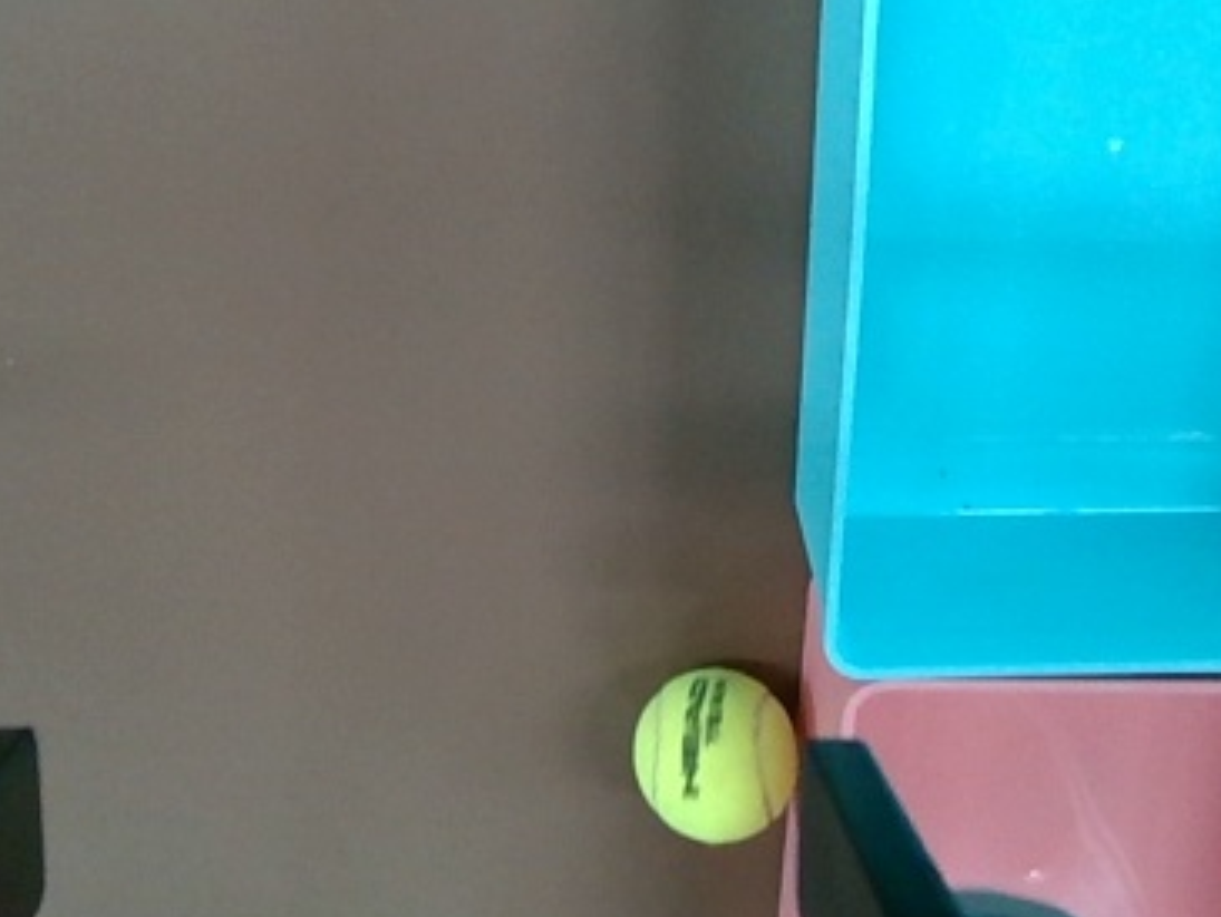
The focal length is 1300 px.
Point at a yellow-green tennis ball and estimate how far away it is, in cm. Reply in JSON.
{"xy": [710, 754], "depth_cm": 52.5}
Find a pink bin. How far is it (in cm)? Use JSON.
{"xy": [1212, 861], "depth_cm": 57.2}
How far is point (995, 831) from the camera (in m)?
0.569
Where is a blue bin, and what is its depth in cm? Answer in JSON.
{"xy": [1179, 158], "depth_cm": 48.6}
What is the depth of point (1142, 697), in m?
0.550
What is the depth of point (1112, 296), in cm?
50.1
